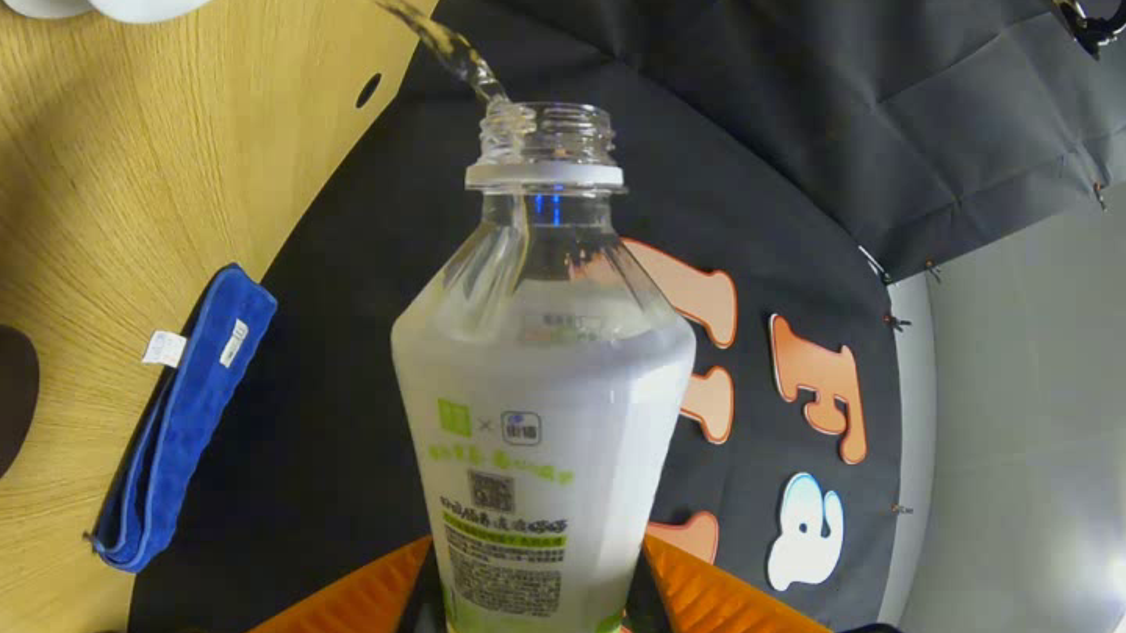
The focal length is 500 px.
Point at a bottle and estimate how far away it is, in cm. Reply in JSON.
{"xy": [543, 339], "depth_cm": 7.6}
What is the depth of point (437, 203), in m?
0.601
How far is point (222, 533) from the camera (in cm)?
39.7
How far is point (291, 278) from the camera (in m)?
0.510
